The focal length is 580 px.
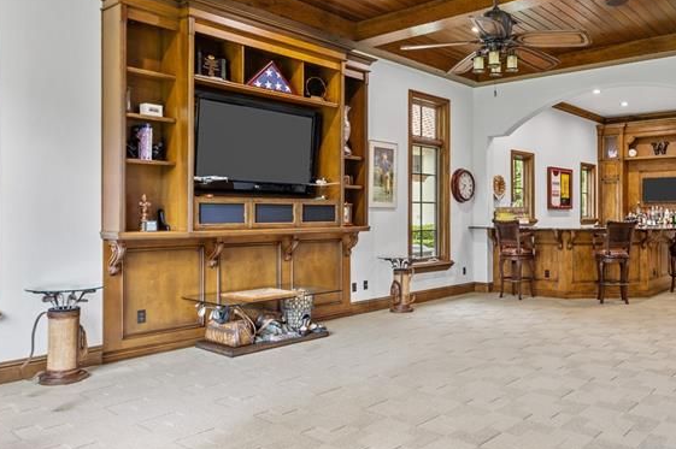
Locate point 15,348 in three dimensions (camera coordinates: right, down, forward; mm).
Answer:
(-2218, 873, 4604)

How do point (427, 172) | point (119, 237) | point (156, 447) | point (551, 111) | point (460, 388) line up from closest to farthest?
point (156, 447)
point (460, 388)
point (119, 237)
point (427, 172)
point (551, 111)

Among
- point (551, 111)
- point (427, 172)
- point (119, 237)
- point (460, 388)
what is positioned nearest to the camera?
point (460, 388)

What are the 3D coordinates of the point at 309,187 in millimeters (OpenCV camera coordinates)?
(-267, -392, 6219)

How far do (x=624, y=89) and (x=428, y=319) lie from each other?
5584 mm

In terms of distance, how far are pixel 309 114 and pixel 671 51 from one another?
432 cm

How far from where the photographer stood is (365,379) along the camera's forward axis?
4.17 m

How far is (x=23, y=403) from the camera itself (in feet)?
13.2

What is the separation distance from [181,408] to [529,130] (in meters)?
7.83

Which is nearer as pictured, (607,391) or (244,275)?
(607,391)

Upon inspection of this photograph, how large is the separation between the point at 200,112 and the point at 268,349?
6.90ft

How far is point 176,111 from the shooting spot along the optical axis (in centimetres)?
517

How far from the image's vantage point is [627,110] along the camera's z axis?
35.2ft

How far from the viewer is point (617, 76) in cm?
692

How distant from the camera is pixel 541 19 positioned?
233 inches

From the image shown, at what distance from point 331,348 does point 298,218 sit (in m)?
1.45

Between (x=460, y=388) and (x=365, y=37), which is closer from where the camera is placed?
(x=460, y=388)

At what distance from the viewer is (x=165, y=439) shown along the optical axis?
326cm

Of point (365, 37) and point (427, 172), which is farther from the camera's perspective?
point (427, 172)

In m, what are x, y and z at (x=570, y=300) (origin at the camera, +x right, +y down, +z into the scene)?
(3.19, 1.05, 7.54)

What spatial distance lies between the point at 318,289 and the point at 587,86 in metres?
4.47

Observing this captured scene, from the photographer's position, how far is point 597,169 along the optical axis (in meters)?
11.8

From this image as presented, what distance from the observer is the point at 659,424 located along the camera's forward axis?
3.00m
